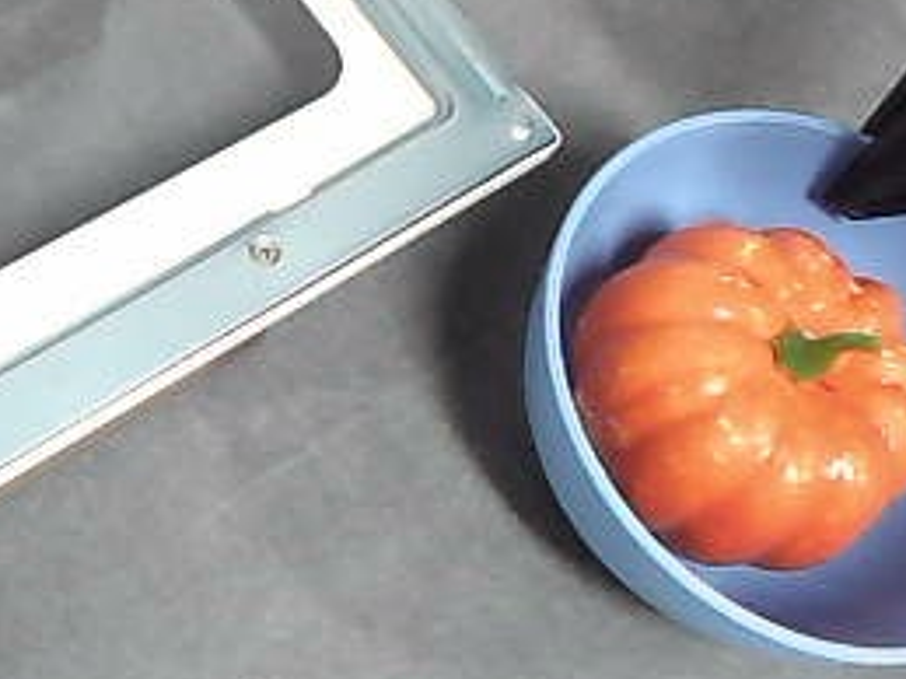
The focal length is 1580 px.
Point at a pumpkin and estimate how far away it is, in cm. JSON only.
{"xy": [750, 376], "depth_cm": 35.9}
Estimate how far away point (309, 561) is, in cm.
37.9
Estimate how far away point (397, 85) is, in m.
0.392
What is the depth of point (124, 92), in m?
0.418
